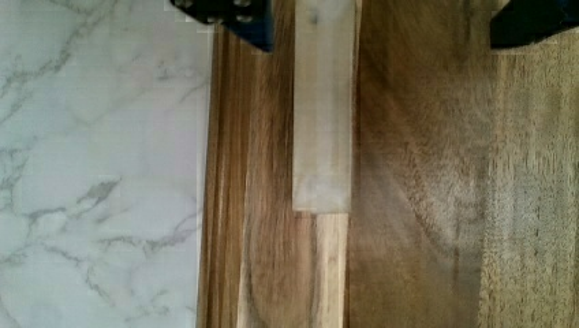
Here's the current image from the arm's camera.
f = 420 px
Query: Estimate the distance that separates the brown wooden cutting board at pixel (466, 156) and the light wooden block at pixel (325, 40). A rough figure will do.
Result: roughly 4 inches
